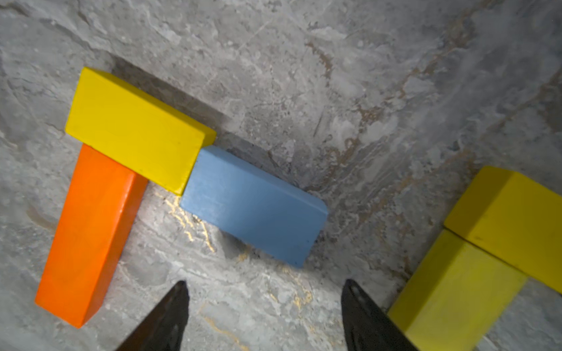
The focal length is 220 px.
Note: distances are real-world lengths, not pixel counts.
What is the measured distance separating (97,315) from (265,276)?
4.11 inches

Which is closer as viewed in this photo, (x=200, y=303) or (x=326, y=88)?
(x=326, y=88)

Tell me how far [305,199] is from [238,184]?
2.9 cm

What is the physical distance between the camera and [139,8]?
0.327ft

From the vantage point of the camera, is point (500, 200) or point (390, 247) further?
point (390, 247)

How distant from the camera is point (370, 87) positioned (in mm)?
101

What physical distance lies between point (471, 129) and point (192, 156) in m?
0.121

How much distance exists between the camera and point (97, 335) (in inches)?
5.21

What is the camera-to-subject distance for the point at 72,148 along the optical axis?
11.2 centimetres

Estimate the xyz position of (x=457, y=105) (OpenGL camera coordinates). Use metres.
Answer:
(0.076, 0.028, -0.101)

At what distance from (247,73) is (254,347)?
0.137 m

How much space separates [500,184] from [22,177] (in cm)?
22.9

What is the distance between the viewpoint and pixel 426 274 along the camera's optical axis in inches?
4.22

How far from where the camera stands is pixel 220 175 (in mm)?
95

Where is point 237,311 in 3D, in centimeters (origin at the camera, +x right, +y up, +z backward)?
(-2.4, -7.0, -12.5)

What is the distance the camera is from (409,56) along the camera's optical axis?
98mm

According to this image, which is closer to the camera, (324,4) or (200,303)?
(324,4)

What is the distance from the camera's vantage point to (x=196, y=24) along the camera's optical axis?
101mm

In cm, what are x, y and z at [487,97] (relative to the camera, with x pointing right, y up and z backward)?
(8.7, 3.1, -10.0)

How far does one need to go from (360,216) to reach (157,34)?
12.7 centimetres

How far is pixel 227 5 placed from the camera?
9.9 cm
